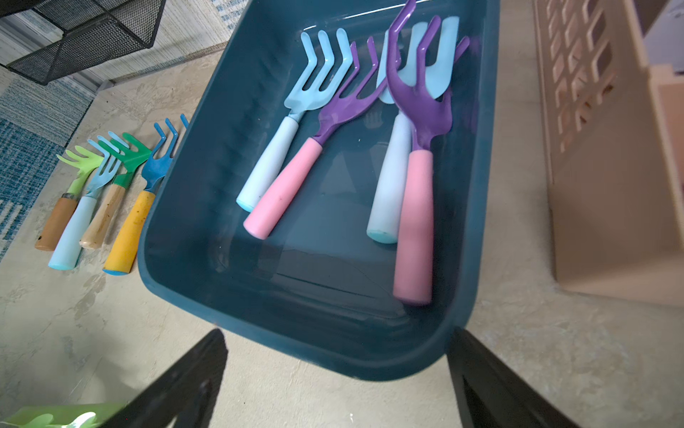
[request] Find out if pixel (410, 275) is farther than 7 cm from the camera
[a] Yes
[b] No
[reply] [a] Yes
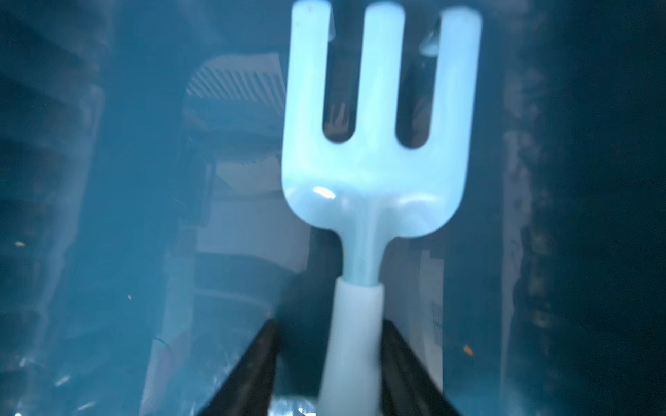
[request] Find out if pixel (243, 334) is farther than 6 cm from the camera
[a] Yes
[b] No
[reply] [a] Yes
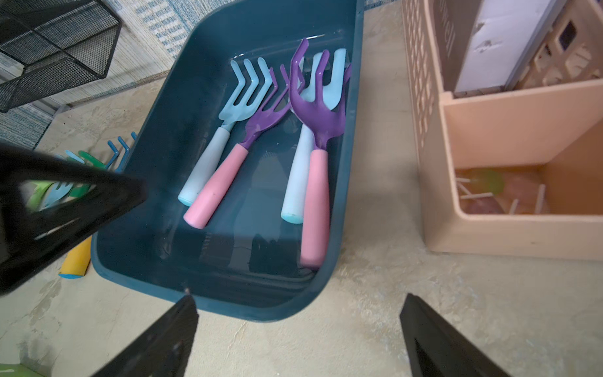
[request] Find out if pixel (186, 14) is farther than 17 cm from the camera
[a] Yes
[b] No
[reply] [a] Yes
